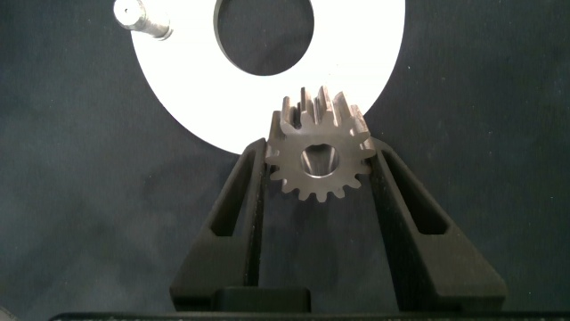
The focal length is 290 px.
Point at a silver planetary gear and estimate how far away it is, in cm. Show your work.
Location: (319, 142)
Edges: (269, 134), (373, 155)
Size in pixels = √((373 − 269)² + (155 − 134)²) = 106 px
Physical size ≈ 3.9 cm
Distance = focal length × physical size / size in pixels = 290 × 3.9 / 106 = 10.7 cm
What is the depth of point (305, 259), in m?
0.186
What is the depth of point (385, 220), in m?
0.098
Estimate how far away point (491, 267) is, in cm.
6.7
